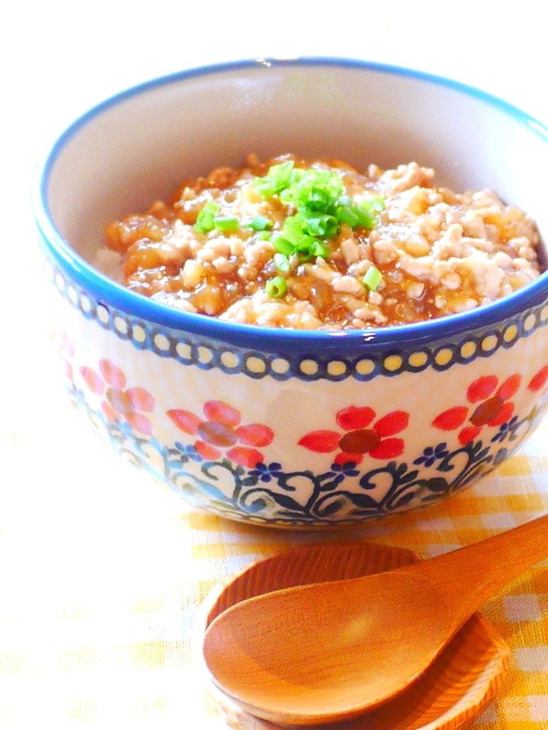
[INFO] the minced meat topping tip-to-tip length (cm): 10.8
